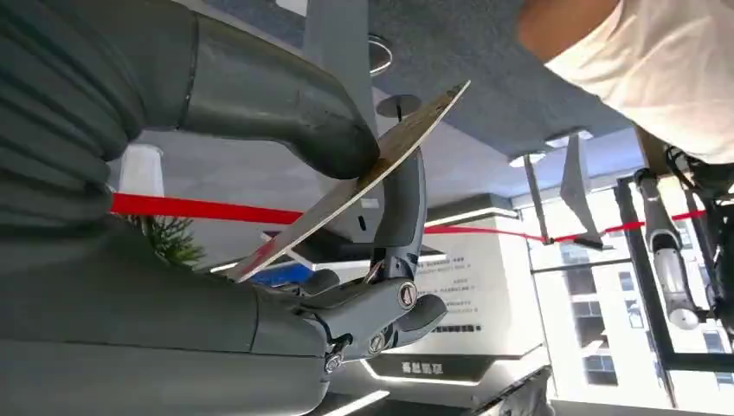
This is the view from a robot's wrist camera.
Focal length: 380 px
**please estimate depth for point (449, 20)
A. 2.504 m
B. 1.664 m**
B.

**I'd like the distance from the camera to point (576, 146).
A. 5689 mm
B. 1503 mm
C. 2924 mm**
C.

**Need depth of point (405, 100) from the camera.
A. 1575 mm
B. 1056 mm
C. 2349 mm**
C.

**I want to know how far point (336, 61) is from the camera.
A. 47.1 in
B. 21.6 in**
A.

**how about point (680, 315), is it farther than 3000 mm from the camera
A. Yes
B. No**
B.

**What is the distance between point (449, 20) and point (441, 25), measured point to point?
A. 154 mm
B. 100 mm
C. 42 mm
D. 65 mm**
C.

